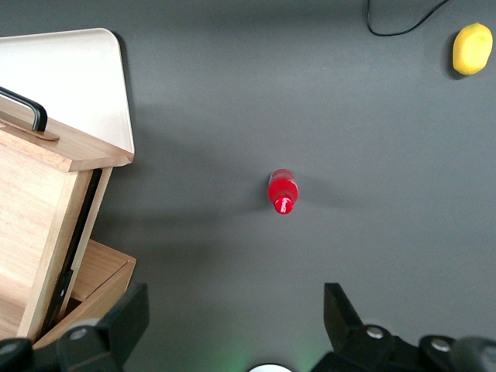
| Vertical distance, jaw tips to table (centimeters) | 47 |
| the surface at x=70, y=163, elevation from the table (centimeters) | 30 |
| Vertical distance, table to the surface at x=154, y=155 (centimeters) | 0 |
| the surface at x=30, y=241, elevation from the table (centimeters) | 21 |
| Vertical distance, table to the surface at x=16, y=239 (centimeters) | 21 |
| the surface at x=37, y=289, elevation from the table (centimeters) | 28 |
